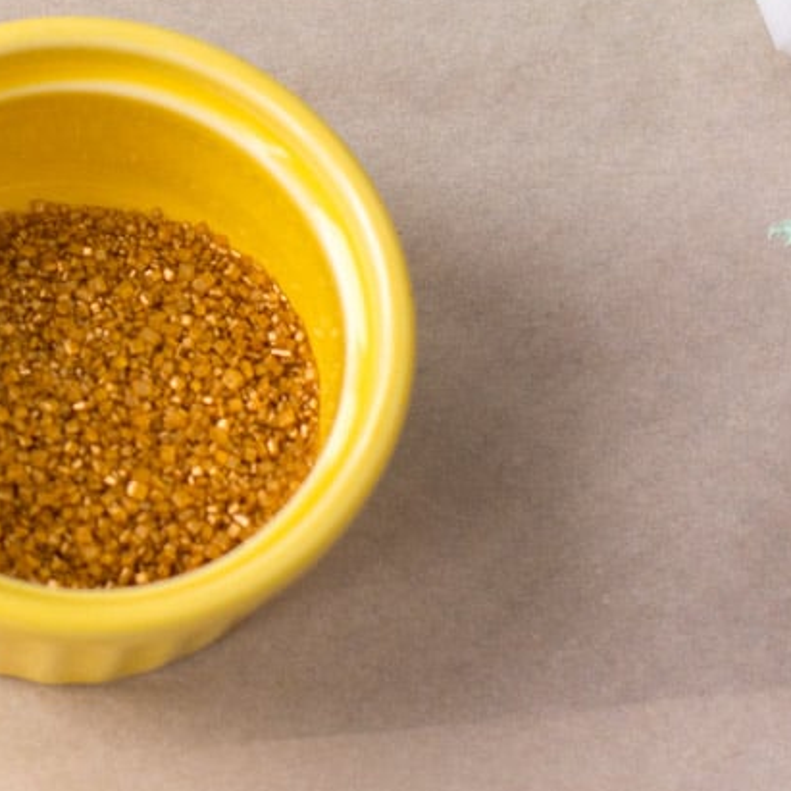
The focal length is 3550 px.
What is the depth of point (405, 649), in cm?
42.3
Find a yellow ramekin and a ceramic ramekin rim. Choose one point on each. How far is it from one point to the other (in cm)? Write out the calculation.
Yellow ramekin: pixel (116, 160), depth ≈ 42.8 cm
Ceramic ramekin rim: pixel (99, 603), depth ≈ 38.7 cm
Difference in the image plane ≈ 4.7 cm
Depth difference = 42.8 - 38.7 = 4.1 cm
Distance = √(difference in the image plane² + depth difference²) = √(4.7² + 4.1²) = 6.2 cm
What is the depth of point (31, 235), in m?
0.428
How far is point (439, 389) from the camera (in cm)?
43.2
